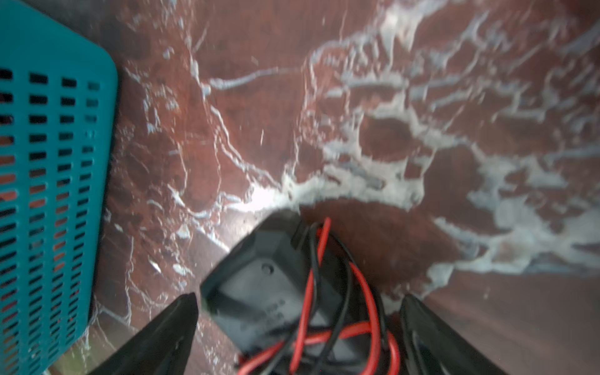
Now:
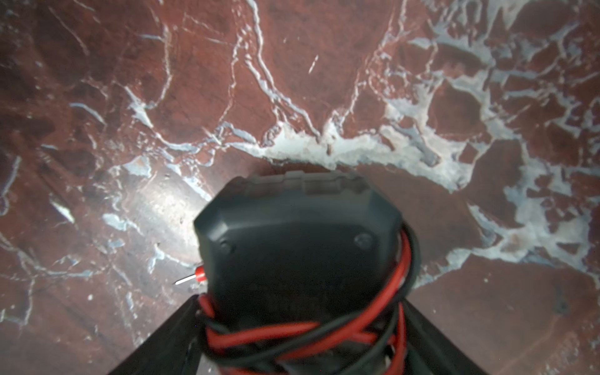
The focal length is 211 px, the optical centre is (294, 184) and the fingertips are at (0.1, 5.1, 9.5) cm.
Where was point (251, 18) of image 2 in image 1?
[218, 121]
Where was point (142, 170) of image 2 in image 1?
[185, 233]
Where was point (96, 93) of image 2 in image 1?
[156, 192]
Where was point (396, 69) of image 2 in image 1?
[322, 119]
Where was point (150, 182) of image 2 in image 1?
[191, 241]
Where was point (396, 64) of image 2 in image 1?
[320, 115]
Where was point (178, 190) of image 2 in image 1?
[206, 243]
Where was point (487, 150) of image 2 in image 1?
[432, 161]
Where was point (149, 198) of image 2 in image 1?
[192, 252]
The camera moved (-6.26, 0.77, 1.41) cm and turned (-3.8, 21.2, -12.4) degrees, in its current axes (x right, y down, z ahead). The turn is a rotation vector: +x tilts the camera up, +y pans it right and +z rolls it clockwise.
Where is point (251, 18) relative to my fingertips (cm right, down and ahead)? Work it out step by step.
In image 1: (218, 121)
Lens distortion: small
With the camera's turn undone = (218, 121) rotated by (3.8, -21.2, 12.4) degrees = (131, 60)
Parallax in x = 131 - 251 = -120 px
Pixels from centre = 131 - 294 = -163 px
Depth = (focal length * move right - pixels from centre * move ahead) / parallax = (211 * (-6.26) - (-163) * 1.41) / (-120) = (-1320.86 - (-229.83)) / (-120) = -1091.03 / (-120) = 9.1 cm
Right of the camera ~ -1.9 cm
Down from the camera ~ -6.7 cm
From the fingertips = (right, down, depth) - fingertips = (-1.9, -6.7, 9.1) - (0.1, 5.1, 9.5) = (-2.0, -11.8, -0.4) cm
Between the fingers? no
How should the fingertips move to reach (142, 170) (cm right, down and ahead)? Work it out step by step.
In image 1: (185, 233)
Lens distortion: small
With the camera's turn undone = (185, 233) rotated by (3.8, -21.2, 12.4) degrees = (48, 190)
Parallax in x = 48 - 142 = -94 px
Pixels from centre = 48 - 294 = -246 px
Depth = (focal length * move right - pixels from centre * move ahead) / parallax = (211 * (-6.26) - (-246) * 1.41) / (-94) = (-1320.86 - (-346.86)) / (-94) = -974 / (-94) = 10.4 cm
Right of the camera = (x - centre x) * depth / focal length = (142 - 294) * 10.4 / 211 = -7.5 cm
Down from the camera = (y - centre y) * depth / focal length = (170 - 184) * 10.4 / 211 = -0.7 cm
From the fingertips = (right, down, depth) - fingertips = (-7.5, -0.7, 10.4) - (0.1, 5.1, 9.5) = (-7.6, -5.8, 0.9) cm
Between the fingers? no
